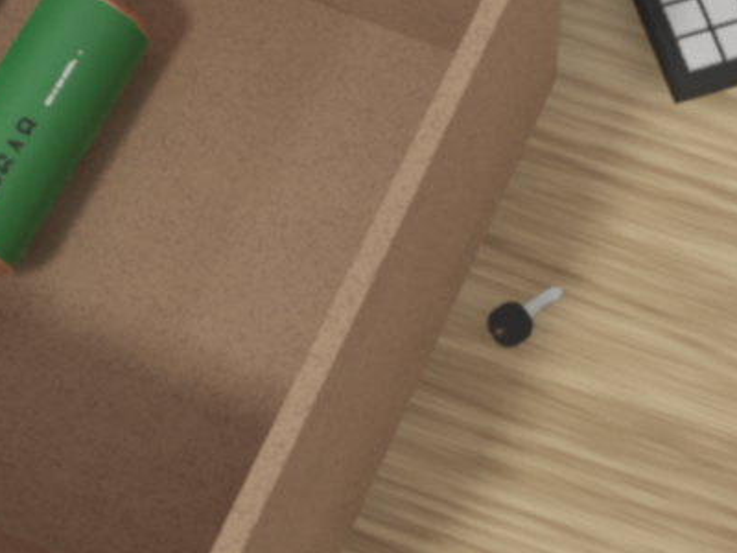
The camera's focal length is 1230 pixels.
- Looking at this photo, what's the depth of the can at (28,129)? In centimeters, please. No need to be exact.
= 56
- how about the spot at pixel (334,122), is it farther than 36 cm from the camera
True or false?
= true
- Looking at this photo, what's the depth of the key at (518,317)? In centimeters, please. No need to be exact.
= 56
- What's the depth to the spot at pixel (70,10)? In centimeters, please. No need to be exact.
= 57
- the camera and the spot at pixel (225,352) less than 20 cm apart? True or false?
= false
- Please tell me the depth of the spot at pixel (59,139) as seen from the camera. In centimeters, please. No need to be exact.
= 56
